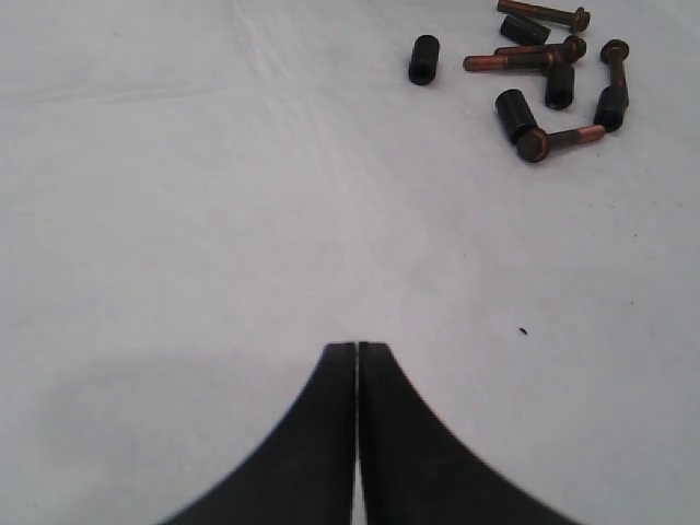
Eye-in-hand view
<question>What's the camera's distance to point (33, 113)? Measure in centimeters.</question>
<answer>27.7</answer>
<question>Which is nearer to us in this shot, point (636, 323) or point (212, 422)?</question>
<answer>point (212, 422)</answer>
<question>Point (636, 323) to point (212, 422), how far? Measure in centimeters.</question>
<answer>21.4</answer>
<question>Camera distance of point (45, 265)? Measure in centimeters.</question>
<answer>22.8</answer>
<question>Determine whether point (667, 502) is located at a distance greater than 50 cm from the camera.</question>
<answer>No</answer>
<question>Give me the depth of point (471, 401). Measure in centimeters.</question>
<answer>23.3</answer>
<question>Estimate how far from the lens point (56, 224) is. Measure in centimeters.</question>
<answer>24.1</answer>
